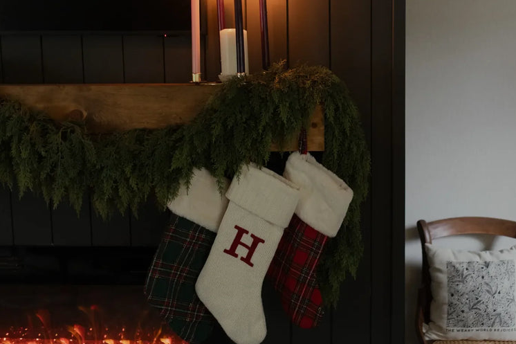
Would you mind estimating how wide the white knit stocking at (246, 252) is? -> 0.5 feet
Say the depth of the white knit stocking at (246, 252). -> Around 6.1 feet.
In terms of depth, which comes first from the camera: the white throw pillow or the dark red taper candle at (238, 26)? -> The nearer one is the dark red taper candle.
